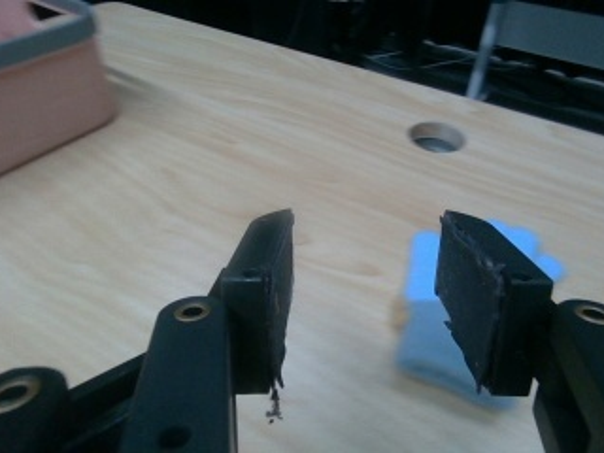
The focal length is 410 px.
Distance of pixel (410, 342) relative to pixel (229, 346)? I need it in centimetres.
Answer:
Measured in 3D, the distance from pixel (229, 346) to pixel (410, 342) is 15.2 centimetres.
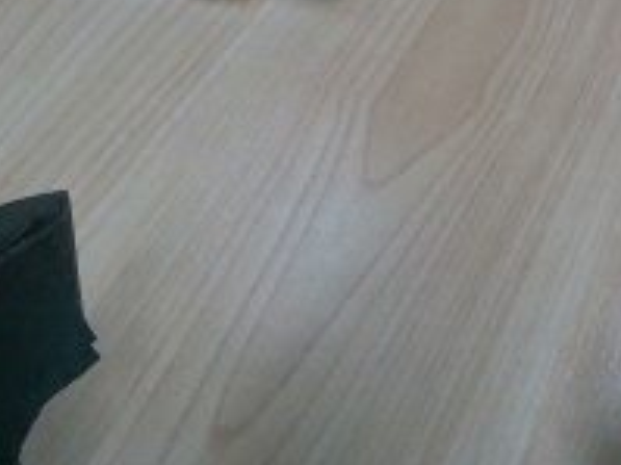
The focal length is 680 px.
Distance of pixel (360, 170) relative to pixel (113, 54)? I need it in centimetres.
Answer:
Measured in 3D, the distance from pixel (113, 54) to pixel (360, 170) is 7.9 centimetres.
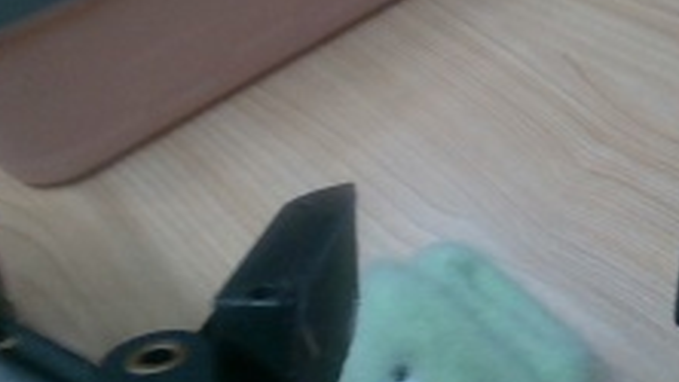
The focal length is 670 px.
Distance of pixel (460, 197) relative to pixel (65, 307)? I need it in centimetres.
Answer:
Measured in 3D, the distance from pixel (65, 307) to pixel (460, 197) is 14.6 centimetres.
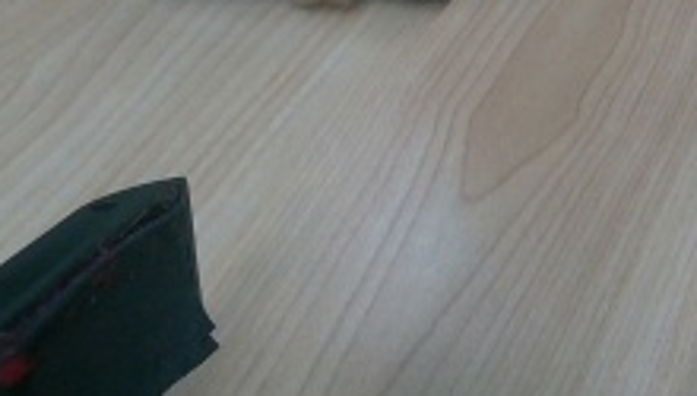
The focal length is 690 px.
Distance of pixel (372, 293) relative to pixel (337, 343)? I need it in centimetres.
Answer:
Measured in 3D, the distance from pixel (337, 343) to pixel (372, 293) is 1.2 centimetres.
